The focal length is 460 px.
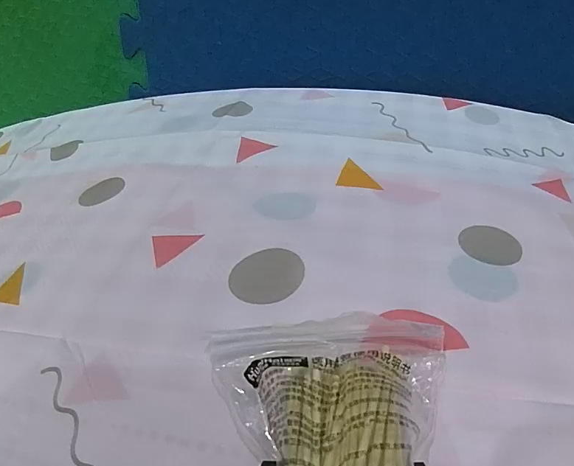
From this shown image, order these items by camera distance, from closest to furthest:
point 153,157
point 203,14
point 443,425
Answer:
point 443,425, point 153,157, point 203,14

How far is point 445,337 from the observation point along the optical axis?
0.151 meters

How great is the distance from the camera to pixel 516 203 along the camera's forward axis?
0.227m

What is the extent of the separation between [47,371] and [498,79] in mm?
376

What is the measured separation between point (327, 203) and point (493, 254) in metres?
0.085

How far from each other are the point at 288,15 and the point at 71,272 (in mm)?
273

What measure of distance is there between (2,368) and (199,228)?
0.112 meters

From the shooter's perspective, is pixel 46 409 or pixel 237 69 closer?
pixel 46 409

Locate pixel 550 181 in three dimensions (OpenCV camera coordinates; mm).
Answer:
(161, -41, 251)

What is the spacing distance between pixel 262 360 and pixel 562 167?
25.4 centimetres

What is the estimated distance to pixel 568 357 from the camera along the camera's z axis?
139 millimetres

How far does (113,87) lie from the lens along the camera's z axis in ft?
1.388

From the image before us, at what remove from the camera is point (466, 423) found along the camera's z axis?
12.1 cm

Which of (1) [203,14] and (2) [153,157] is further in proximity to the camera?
(1) [203,14]

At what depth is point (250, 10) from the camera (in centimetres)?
36.0

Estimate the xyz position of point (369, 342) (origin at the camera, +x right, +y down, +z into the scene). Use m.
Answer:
(0.028, 0.037, 0.149)

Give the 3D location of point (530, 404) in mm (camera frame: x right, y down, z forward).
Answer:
(80, 53, 124)

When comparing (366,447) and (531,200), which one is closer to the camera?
(366,447)

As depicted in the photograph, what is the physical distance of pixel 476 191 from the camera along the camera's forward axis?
0.777ft

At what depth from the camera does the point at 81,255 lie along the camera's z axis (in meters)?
0.214

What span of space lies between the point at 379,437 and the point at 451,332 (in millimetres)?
68

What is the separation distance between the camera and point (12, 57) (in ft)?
1.340

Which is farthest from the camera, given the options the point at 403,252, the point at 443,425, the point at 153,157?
the point at 153,157
